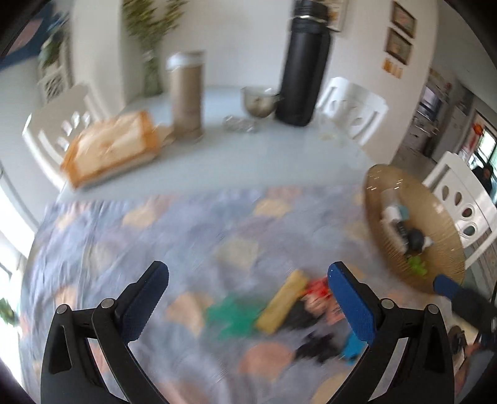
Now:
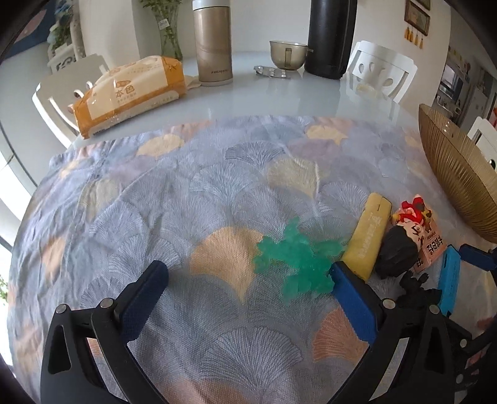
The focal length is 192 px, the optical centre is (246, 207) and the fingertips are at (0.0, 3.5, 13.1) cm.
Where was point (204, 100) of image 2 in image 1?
[177, 162]
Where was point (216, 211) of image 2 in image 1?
[182, 281]
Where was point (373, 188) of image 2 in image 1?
[300, 261]
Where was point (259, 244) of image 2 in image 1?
[207, 307]
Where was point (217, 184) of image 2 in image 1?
[182, 260]
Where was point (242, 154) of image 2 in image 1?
[201, 233]
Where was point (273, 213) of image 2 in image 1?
[219, 284]
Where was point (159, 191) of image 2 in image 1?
[143, 263]
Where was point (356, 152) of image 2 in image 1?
[295, 225]
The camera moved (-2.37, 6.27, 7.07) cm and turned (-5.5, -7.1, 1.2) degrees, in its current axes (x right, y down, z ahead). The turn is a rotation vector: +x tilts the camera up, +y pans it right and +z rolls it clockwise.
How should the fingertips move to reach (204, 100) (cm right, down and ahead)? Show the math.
In image 1: (177, 162)
Lens distortion: too large to triangulate
Estimated depth ≈ 26.8 cm
Right of the camera ≈ -6.6 cm
Down from the camera ≈ -17.2 cm
From the fingertips = (right, down, depth) - fingertips = (-6.6, -17.2, 26.8) - (0.0, 3.5, 13.1) = (-6.6, -20.7, 13.7) cm
Between the fingers? no
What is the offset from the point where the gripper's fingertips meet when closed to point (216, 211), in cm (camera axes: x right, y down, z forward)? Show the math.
In image 1: (182, 281)
Lens distortion: too large to triangulate
Estimated depth ≈ 13.9 cm
Right of the camera = (x - centre x) * depth / focal length = (216 - 246) * 13.9 / 192 = -2.2 cm
Down from the camera = (y - centre y) * depth / focal length = (211 - 207) * 13.9 / 192 = 0.3 cm
From the fingertips = (right, down, depth) - fingertips = (-2.2, 0.3, 13.9) - (0.0, 3.5, 13.1) = (-2.2, -3.2, 0.8) cm
Between the fingers? no
